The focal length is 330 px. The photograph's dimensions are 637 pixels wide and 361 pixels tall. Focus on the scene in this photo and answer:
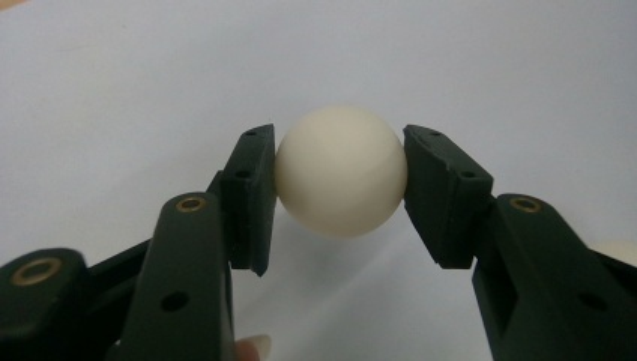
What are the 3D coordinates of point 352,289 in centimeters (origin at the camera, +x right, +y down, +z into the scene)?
(1.4, 4.6, 13.9)

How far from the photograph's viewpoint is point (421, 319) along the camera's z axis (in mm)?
138

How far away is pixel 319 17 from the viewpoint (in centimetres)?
18.5

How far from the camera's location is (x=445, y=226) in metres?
0.09

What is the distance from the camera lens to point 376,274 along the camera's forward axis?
0.467 ft

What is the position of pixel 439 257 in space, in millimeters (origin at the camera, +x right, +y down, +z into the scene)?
(33, 21, 89)

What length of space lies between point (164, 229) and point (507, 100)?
18.5 centimetres

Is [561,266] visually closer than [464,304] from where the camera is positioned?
Yes

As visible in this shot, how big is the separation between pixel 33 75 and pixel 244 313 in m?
0.15

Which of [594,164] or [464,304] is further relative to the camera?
[594,164]

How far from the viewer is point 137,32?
0.17 meters

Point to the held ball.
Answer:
[341, 169]

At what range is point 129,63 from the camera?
0.542 ft

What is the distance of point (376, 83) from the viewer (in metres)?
0.17

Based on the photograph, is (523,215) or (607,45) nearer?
(523,215)

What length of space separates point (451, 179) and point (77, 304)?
0.276ft

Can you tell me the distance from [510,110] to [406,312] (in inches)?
4.81

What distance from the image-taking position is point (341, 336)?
0.13m
